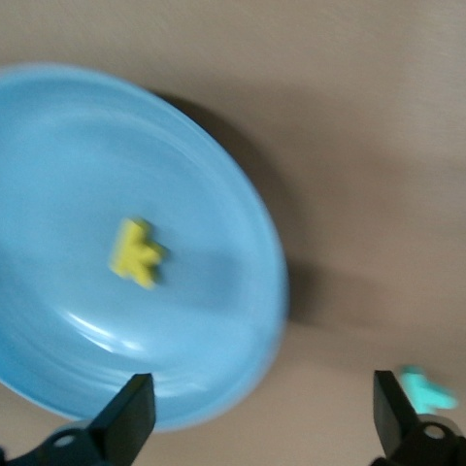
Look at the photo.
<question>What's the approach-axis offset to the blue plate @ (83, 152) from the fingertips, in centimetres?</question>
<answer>3.2 cm from the fingertips.</answer>
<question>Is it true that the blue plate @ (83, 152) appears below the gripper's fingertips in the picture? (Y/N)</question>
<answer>N.</answer>
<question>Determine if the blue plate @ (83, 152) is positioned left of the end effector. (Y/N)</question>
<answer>Y</answer>
